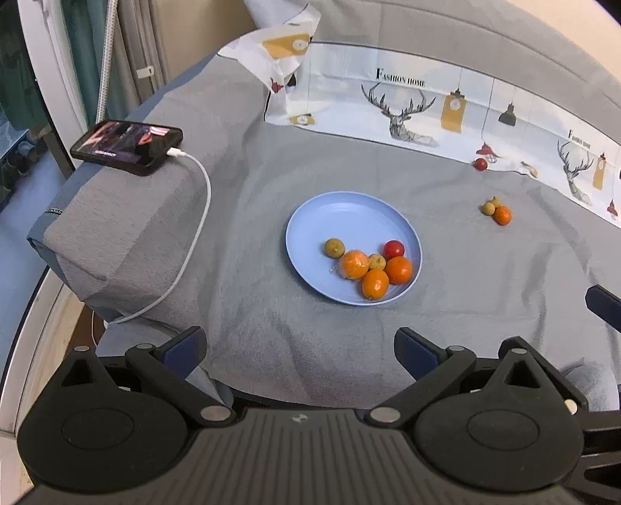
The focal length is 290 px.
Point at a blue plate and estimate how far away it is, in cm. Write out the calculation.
Position in the image: (361, 220)
Edges: (292, 214), (414, 281)
Size in the image = √((414 − 292)² + (281 − 214)²) = 139 px
Real size ≈ 19.5 cm
Distance from the camera = focal length × real size ÷ size in the image = 290 × 19.5 ÷ 139 = 40.7 cm
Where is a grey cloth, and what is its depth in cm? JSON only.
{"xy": [490, 282], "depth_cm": 39.2}
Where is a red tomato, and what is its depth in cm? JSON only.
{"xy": [393, 248], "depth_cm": 39.6}
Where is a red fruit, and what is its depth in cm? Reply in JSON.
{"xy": [479, 164], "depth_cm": 54.6}
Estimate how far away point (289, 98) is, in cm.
65.3
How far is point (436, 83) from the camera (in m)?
0.56
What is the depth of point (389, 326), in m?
0.35
